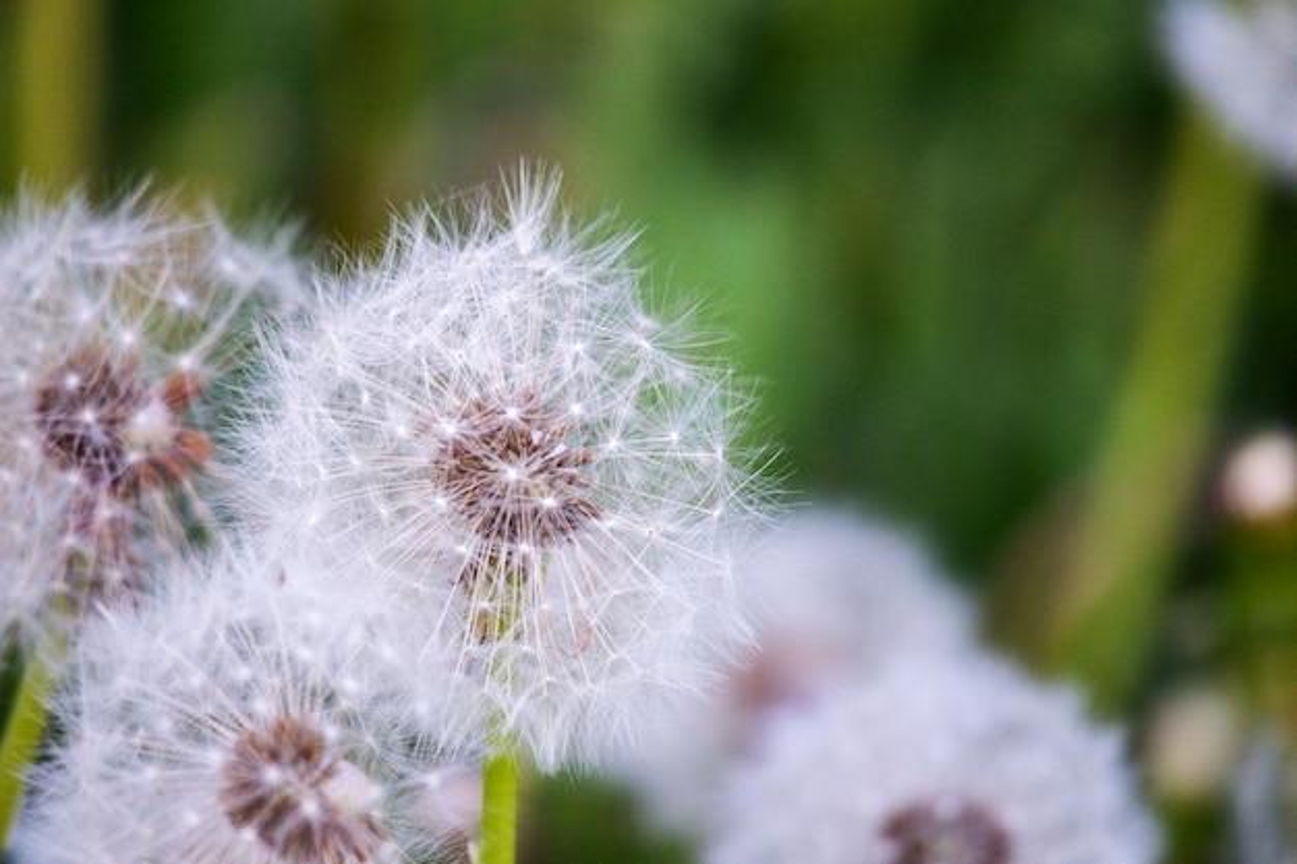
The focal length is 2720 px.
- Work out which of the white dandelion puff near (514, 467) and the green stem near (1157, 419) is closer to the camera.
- The white dandelion puff.
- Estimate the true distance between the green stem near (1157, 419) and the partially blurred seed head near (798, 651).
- Approximately 5.3 cm.
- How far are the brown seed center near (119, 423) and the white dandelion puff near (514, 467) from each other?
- Approximately 3.1 cm.
